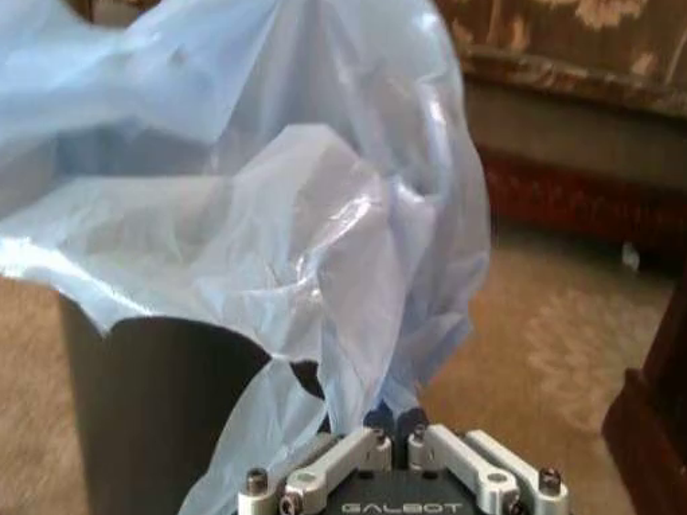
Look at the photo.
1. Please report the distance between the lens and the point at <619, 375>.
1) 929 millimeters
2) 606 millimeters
2
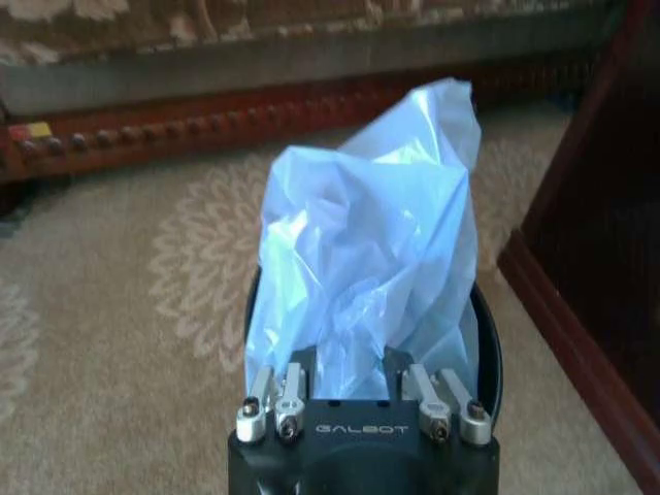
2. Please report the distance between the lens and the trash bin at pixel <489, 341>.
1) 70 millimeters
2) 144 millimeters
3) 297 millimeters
3
